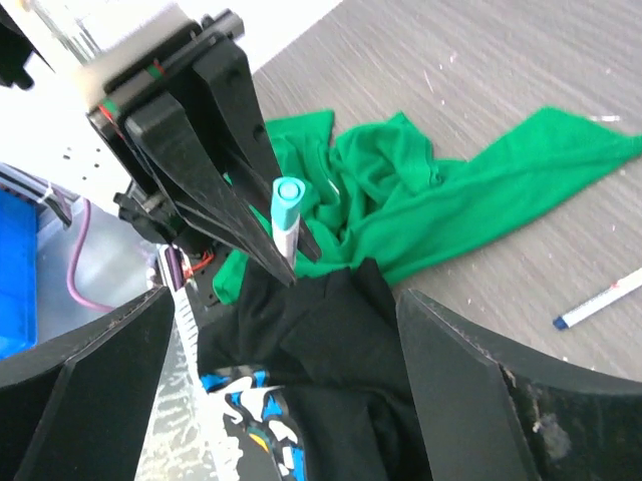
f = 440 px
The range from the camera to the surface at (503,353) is 9.1 cm.
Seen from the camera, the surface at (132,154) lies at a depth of 20.4 cm.
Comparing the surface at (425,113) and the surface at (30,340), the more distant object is the surface at (30,340).
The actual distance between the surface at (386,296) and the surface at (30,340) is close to 56.5 cm.
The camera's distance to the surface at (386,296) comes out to 39.6 cm.
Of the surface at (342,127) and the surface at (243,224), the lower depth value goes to the surface at (243,224).
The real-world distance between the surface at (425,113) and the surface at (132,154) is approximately 38.9 cm.
